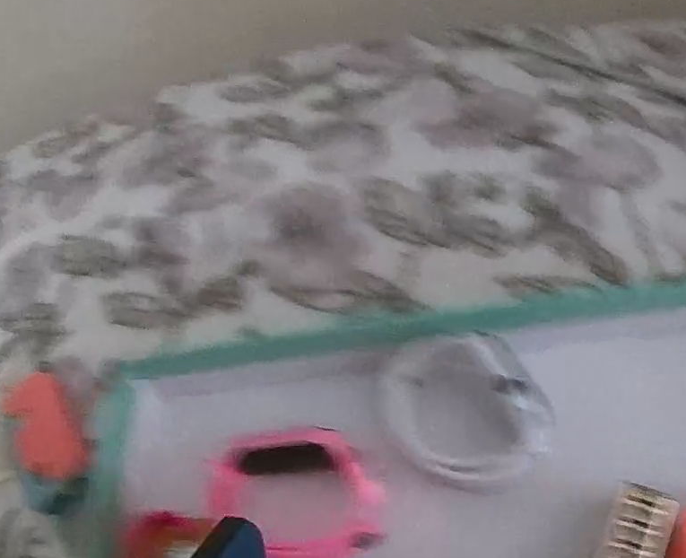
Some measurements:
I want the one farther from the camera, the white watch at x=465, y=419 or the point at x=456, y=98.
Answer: point at x=456, y=98
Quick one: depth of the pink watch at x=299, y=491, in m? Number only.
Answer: 0.196
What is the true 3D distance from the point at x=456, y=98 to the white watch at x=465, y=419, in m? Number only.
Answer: 0.214
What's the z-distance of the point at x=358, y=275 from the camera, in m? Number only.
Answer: 0.258
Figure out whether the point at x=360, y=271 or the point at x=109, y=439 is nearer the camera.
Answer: point at x=109, y=439
